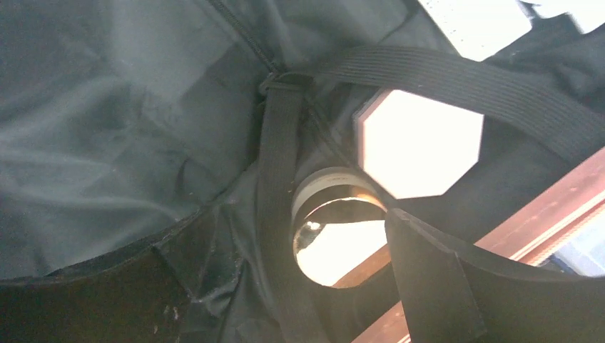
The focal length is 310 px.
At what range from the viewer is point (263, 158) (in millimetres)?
190

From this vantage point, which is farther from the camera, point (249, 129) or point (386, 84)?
point (249, 129)

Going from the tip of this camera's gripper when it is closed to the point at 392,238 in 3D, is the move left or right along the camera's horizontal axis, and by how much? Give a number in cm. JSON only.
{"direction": "right", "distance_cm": 4.1}

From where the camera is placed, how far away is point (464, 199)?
16.7 centimetres

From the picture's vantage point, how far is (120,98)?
0.591ft

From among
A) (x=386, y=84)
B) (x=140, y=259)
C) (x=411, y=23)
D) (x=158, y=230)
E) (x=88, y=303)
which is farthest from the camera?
(x=158, y=230)

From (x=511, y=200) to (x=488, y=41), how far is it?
0.089 meters

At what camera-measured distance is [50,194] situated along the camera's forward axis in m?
0.196

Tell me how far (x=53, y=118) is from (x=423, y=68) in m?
0.212

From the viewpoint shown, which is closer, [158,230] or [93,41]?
[93,41]

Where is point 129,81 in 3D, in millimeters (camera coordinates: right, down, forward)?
(-100, -53, 177)

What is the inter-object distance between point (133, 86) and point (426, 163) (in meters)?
0.171

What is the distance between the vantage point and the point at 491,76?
0.149m

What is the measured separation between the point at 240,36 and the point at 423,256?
154 mm

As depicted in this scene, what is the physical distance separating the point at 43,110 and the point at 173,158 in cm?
7.8

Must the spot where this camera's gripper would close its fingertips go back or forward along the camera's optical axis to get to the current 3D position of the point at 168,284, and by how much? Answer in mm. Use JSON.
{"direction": "back", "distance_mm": 51}

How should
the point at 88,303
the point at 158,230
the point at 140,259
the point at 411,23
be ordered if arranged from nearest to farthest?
the point at 88,303, the point at 140,259, the point at 411,23, the point at 158,230

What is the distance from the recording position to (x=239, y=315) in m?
0.217

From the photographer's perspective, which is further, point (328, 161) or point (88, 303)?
point (328, 161)

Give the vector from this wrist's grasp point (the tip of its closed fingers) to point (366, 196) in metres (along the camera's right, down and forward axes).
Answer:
(0.034, -0.008, 0.009)

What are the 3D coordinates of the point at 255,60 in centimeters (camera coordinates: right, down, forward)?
(-2.9, -6.9, 18.6)

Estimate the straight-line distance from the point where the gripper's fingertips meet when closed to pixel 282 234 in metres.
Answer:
0.043

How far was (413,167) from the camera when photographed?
0.544 ft

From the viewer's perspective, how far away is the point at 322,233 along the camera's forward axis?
6.32 inches

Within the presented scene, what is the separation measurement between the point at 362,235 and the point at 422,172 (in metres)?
0.047

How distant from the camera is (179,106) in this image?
18.4cm

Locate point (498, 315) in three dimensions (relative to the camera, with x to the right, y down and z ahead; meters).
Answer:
(0.040, 0.029, 0.063)
